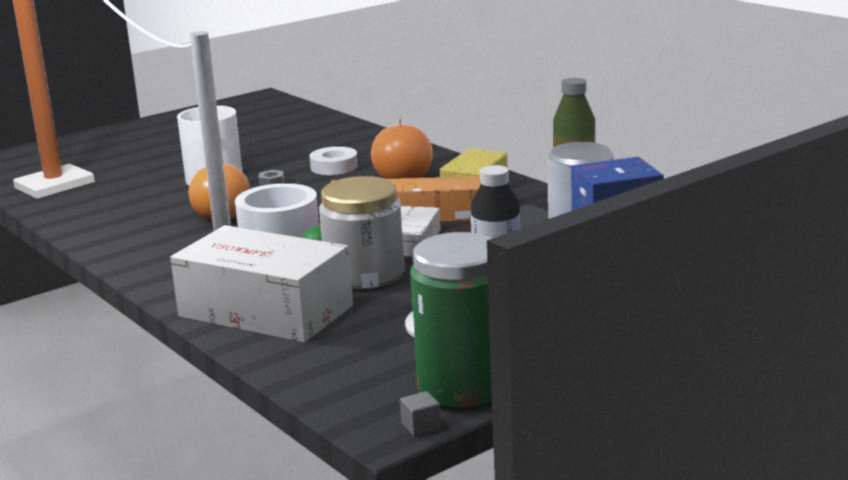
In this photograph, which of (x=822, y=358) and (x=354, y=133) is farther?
(x=354, y=133)

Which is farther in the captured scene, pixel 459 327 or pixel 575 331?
pixel 459 327

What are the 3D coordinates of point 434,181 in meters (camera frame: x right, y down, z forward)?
(0.013, -0.072, 1.544)

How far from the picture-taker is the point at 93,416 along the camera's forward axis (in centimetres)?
275.0

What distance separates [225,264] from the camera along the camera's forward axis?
1260mm

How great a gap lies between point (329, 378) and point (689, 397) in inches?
14.52

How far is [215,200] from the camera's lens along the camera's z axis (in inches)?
55.25

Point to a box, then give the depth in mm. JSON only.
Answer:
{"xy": [263, 282], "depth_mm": 1238}

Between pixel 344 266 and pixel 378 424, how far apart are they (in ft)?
0.81

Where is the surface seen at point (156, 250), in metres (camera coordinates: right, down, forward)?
(-0.319, 0.013, 1.490)

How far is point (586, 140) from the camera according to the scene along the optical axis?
150.5 cm

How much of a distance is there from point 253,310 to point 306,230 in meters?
0.24

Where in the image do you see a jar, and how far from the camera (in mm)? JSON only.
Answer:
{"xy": [365, 228], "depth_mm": 1317}

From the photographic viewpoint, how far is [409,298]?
132.7 cm

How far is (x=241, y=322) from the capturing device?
50.09 inches

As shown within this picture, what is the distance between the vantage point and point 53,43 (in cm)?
321.7

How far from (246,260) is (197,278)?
0.187ft

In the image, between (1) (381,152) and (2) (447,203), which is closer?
(2) (447,203)

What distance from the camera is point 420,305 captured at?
3.537ft
